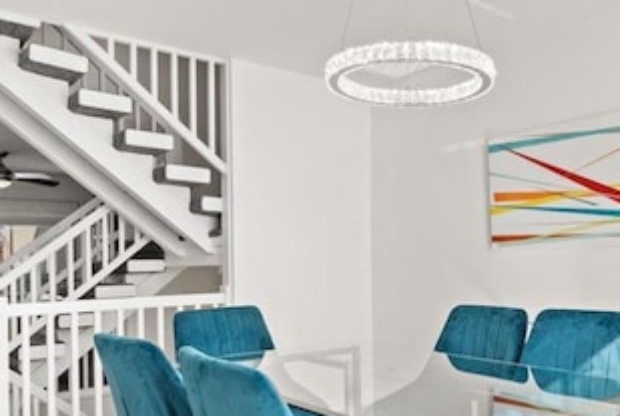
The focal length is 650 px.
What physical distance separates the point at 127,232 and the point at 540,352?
3951 mm

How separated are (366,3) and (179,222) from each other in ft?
5.68

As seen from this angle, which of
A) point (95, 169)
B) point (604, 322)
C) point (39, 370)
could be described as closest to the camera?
point (604, 322)

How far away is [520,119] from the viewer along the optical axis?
3.76 metres

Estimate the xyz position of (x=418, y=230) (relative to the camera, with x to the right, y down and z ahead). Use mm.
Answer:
(746, 157, 4411)

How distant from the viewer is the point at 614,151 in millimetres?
3240

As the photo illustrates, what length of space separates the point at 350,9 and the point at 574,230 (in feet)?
5.42

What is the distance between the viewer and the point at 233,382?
48.1 inches

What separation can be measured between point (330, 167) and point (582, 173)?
6.01ft

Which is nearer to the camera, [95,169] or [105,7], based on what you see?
[105,7]

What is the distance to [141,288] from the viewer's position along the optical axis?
5302mm

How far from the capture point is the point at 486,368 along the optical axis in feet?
7.66

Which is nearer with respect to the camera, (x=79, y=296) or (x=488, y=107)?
(x=488, y=107)

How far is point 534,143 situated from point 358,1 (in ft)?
4.10

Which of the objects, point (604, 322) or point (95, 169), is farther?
point (95, 169)

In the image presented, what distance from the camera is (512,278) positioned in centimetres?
372

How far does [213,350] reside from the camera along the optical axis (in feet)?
9.40

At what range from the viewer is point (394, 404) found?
185cm

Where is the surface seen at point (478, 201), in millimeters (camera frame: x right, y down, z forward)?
(1045, -32, 3976)

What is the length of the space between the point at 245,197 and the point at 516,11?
1958 millimetres

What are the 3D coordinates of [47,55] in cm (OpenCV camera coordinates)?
(-132, -76, 354)

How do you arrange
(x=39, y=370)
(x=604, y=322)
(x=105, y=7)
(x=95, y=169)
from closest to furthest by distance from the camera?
(x=604, y=322) < (x=105, y=7) < (x=95, y=169) < (x=39, y=370)

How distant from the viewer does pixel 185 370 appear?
4.61 feet
